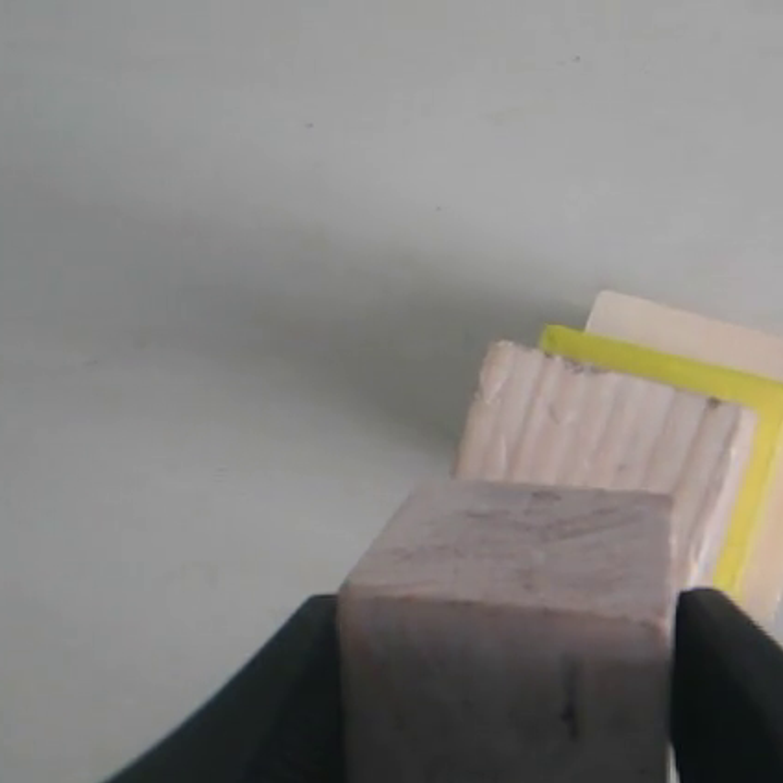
What's the distance from the claw tips to the small pale wooden cube at pixel (503, 614) (cm)?
2.5 cm
